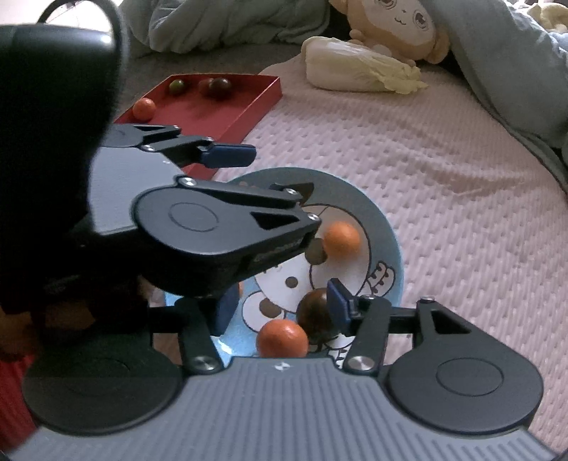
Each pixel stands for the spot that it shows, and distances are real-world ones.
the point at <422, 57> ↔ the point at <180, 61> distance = 532 millimeters
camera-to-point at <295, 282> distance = 229 millimeters
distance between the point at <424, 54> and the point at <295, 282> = 453 millimeters
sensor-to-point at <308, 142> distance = 313 millimeters
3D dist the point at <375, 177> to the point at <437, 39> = 350 millimeters
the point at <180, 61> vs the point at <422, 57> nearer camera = the point at <422, 57>
